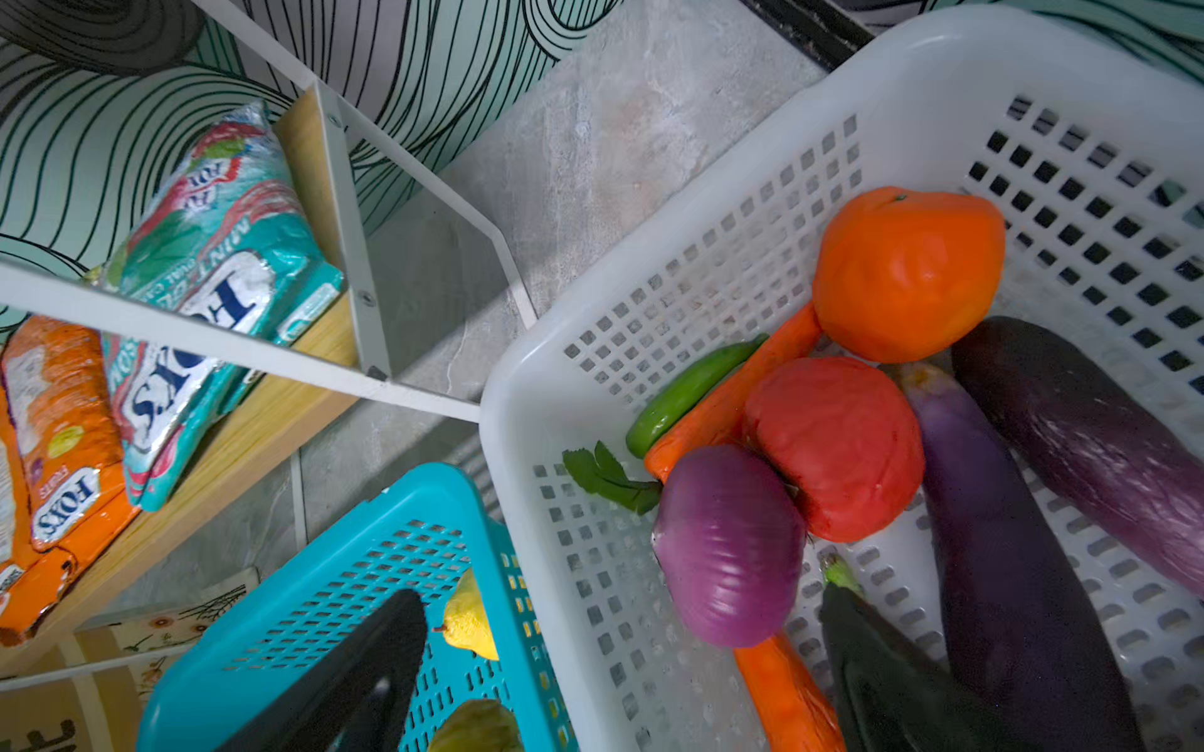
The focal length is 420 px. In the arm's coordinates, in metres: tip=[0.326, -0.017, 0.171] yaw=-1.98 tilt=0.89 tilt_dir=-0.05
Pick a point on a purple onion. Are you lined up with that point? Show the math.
Purple onion: pixel (729, 547)
Going straight down, the gripper lands at: (690, 580)
Error right in the picture ≈ 0.016 m
Error up in the picture ≈ 0.011 m
Picture right, in the arm's axes = (cos(yaw), sin(yaw)) = (cos(-1.98), sin(-1.98)) = (-0.398, -0.917)
Picture up, in the arm's axes = (-sin(yaw), cos(yaw)) = (0.917, -0.398)
Move = error right × picture right + error up × picture up = 0.016 × (-0.398, -0.917) + 0.011 × (0.917, -0.398) = (0.004, -0.019) m
Target = tip + move = (0.326, -0.017) + (0.004, -0.019) = (0.330, -0.036) m
Distance to move = √(0.004² + (-0.019)²) = 0.019 m
Lined up (within 0.02 m)? 0.019 < 0.02, so yes
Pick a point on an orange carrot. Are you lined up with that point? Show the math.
Orange carrot: pixel (729, 396)
Going straight down, the gripper lands at: (690, 580)
Error right in the picture ≈ 0.013 m
Error up in the picture ≈ 0.079 m
Picture right, in the arm's axes = (cos(yaw), sin(yaw)) = (cos(-1.98), sin(-1.98)) = (-0.398, -0.917)
Picture up, in the arm's axes = (-sin(yaw), cos(yaw)) = (0.917, -0.398)
Move = error right × picture right + error up × picture up = 0.013 × (-0.398, -0.917) + 0.079 × (0.917, -0.398) = (0.067, -0.043) m
Target = tip + move = (0.326, -0.017) + (0.067, -0.043) = (0.393, -0.060) m
Distance to move = √(0.067² + (-0.043)²) = 0.080 m
Lined up (within 0.02 m)? 0.080 ≥ 0.02, so no
